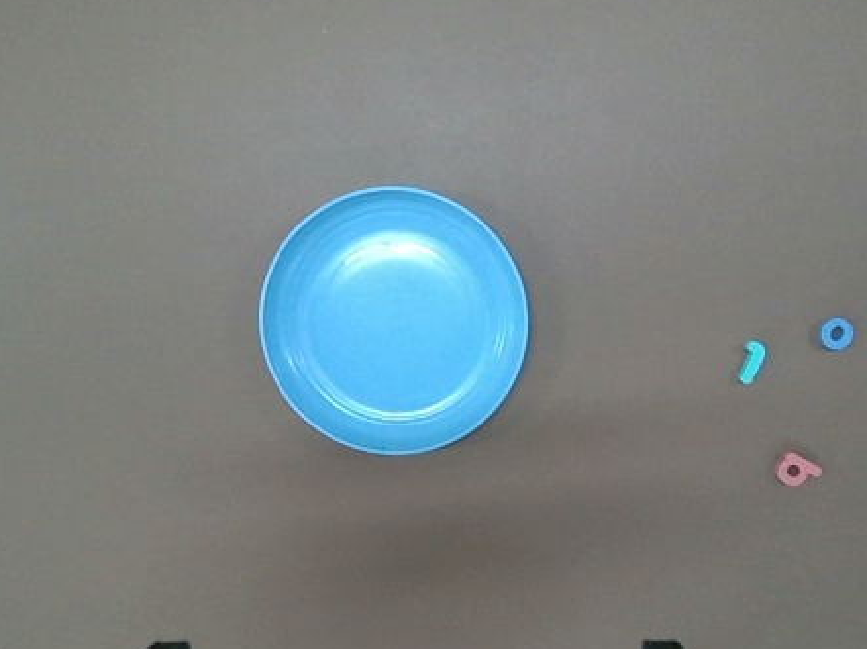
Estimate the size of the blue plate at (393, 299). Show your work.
True span: about 19.7 cm
Edges: (259, 320), (526, 320)
Span in pixels = 526 - 259 = 267 px
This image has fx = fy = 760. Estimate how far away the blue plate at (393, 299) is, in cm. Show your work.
Depth = focal length * true span / span in pixels = 760 * 19.7 / 267 = 56.1 cm
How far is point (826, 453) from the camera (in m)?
0.598
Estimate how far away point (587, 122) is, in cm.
56.0
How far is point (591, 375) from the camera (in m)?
0.590
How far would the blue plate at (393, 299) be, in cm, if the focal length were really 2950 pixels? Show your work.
Depth = focal length * true span / span in pixels = 2950 * 19.7 / 267 = 217.7 cm
